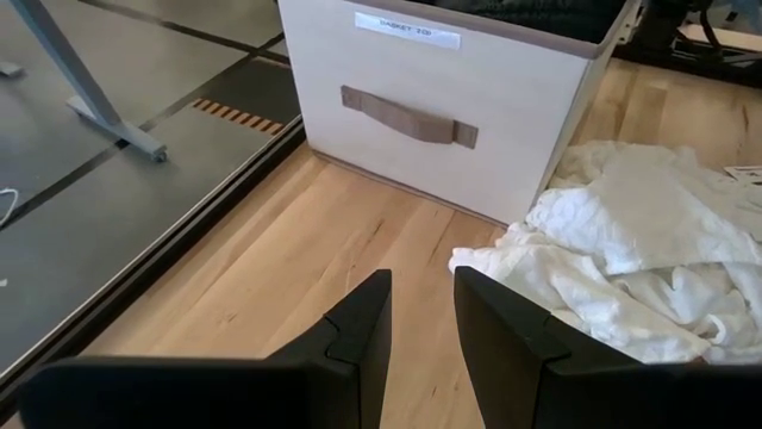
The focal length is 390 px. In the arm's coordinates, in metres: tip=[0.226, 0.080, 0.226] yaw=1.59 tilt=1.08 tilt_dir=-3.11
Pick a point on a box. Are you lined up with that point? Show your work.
Box: pixel (430, 107)
Where the gripper would land, going straight down: below the image
Error right in the image ~ 0.029 m
Error up in the image ~ 0.246 m
Image right, in the arm's axes = (cos(yaw), sin(yaw)) = (cos(1.59), sin(1.59)) = (-0.019, 1.000)
Image up, in the arm's axes = (-sin(yaw), cos(yaw)) = (-1.000, -0.019)
Move = error right * image right + error up * image up = 0.029 * (-0.019, 1.000) + 0.246 * (-1.000, -0.019) = (-0.247, 0.024) m
New position = tip + move = (0.226, 0.080) + (-0.247, 0.024) = (-0.021, 0.104) m
Length of the move = sqrt((-0.247)**2 + 0.024**2) = 0.248 m
Lined up (within 0.02 m)? 0.248 >= 0.02, so no
